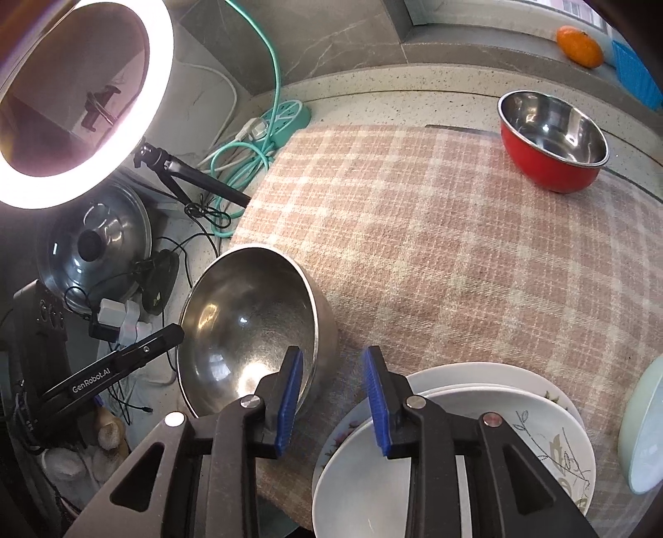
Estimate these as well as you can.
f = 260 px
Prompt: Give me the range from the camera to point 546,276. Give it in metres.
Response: 0.144

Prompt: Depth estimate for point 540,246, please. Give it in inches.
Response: 6.0

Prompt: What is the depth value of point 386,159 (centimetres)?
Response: 24.1

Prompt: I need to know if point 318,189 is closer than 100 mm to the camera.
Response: no

